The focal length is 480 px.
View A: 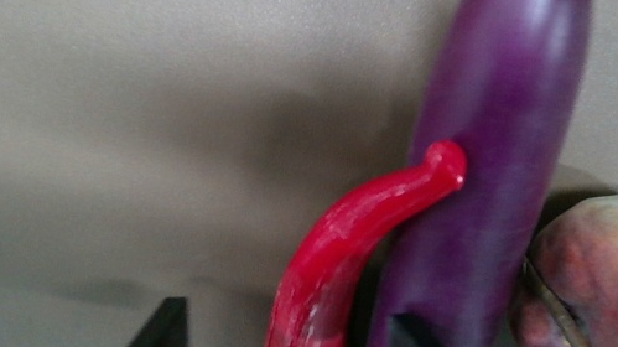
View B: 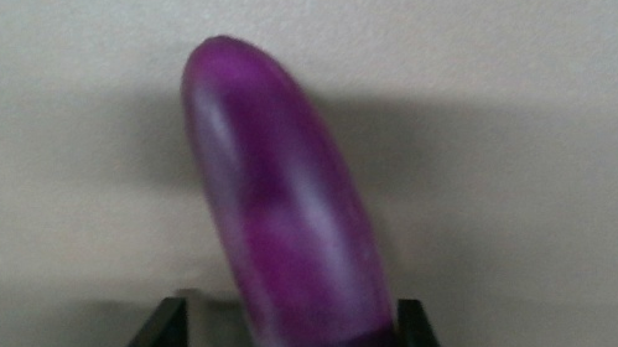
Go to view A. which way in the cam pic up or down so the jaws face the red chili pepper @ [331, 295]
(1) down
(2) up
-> (2)
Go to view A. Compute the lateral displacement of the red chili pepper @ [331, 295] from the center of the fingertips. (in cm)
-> right by 1.3 cm
